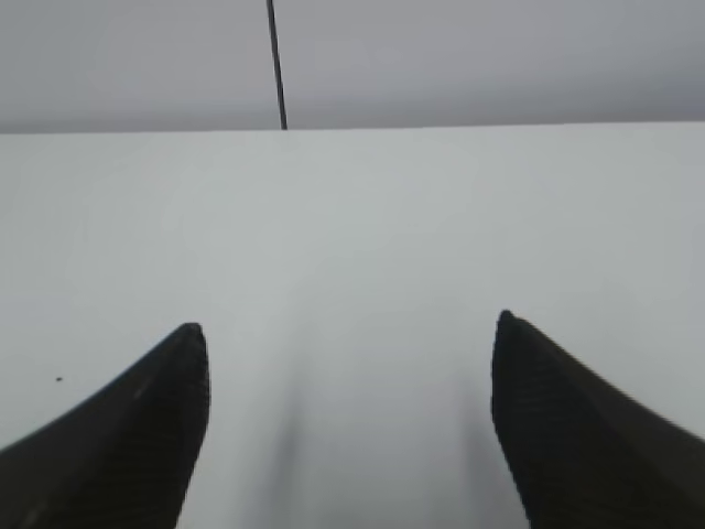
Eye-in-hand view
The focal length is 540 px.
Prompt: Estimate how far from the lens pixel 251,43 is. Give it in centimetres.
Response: Approximately 37.0 centimetres

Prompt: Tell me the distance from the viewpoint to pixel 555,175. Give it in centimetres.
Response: Approximately 34.6 centimetres

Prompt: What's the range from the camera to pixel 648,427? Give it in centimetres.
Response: Approximately 7.8 centimetres

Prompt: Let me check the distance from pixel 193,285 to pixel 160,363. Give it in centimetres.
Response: Approximately 18.7 centimetres

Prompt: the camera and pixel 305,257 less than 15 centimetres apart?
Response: Nope

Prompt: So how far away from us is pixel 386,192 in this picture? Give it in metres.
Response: Approximately 0.338 metres

